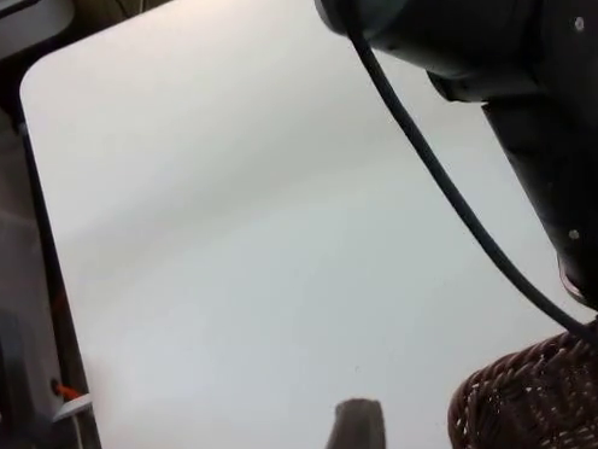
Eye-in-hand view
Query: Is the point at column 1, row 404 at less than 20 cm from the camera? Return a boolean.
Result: false
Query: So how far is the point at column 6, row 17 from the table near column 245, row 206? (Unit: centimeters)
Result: 122
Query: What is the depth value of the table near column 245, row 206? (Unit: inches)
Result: 24
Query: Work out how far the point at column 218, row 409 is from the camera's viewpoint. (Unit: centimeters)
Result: 52
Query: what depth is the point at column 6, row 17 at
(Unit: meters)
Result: 1.60
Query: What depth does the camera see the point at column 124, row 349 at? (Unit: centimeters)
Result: 56
